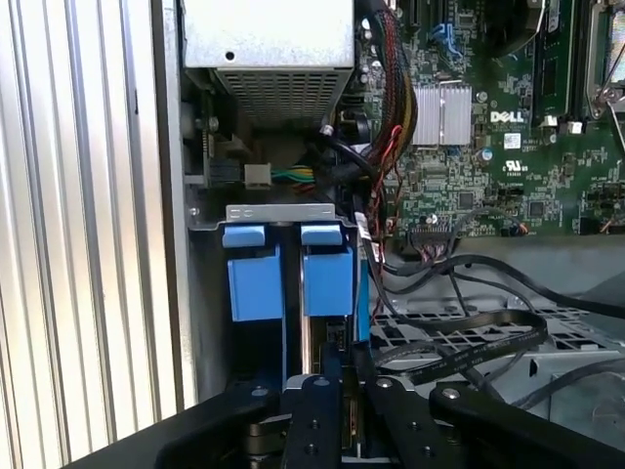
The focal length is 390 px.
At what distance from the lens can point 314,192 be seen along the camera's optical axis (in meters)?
0.243

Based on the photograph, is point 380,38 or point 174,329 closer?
point 380,38

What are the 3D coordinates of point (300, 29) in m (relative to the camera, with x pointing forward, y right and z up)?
(0.140, -0.004, 0.077)

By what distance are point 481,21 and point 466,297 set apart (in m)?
0.214

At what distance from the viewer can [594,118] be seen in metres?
0.299

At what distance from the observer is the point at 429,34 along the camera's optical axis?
28.3cm

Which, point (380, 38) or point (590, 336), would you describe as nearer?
point (380, 38)

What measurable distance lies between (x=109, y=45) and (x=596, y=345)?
0.393 m

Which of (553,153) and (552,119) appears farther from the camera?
(553,153)

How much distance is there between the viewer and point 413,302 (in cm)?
32.3

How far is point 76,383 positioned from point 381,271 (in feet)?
0.852

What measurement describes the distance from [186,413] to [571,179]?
332mm

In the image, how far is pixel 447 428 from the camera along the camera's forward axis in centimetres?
9.2

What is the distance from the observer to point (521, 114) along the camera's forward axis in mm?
295

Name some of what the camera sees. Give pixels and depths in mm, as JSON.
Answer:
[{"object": "grey drive cage", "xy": [278, 211], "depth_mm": 157}]

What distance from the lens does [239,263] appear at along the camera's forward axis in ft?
0.519

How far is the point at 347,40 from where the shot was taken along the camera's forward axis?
5.60 inches

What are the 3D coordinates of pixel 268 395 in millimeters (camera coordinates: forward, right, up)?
(100, -11, -40)
